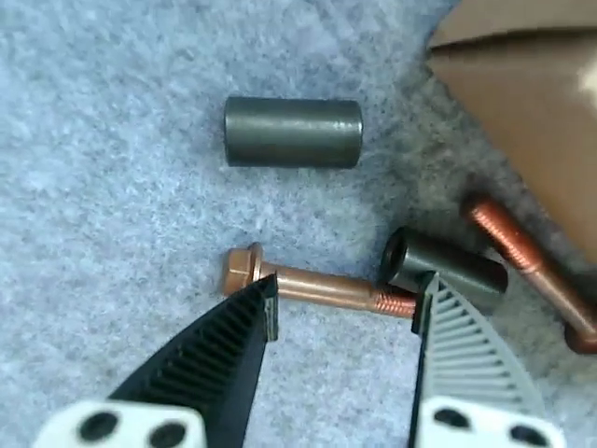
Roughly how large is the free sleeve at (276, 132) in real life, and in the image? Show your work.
Physical size ≈ 3.3 cm
Edge pixels: (223, 131), (362, 134)
Size in the image = √((362 - 223)² + (134 - 131)²) = 139 px
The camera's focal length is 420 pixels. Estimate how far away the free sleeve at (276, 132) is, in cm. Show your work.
Distance from the camera = focal length · physical size / size in the image = 420 · 3.3 / 139 = 10.0 cm
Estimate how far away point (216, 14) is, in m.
0.10
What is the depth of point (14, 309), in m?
0.13
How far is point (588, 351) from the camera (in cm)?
13.5
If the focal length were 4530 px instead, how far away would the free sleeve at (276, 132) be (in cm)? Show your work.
Distance from the camera = focal length · physical size / size in the image = 4530 · 3.3 / 139 = 107.5 cm
